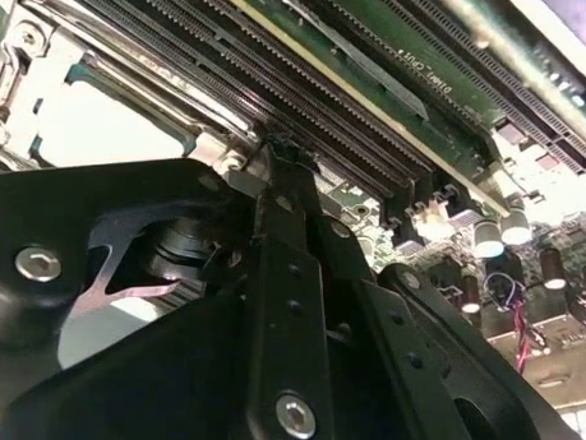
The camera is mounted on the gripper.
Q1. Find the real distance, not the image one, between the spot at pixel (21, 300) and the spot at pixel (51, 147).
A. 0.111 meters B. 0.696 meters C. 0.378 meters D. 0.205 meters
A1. A.

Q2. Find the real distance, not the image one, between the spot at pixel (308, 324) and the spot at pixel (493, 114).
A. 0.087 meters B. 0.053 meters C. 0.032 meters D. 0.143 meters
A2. A.

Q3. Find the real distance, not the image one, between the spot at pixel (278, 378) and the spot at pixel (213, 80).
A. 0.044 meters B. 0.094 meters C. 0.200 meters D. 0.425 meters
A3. B.

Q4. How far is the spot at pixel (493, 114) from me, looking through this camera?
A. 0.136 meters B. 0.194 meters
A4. A.

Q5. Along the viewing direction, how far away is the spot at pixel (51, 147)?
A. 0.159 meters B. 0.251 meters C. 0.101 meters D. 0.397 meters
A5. A.

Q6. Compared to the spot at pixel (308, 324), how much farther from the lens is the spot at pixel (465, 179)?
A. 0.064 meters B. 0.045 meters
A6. B.

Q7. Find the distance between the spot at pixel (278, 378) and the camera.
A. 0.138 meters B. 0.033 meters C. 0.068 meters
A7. C.

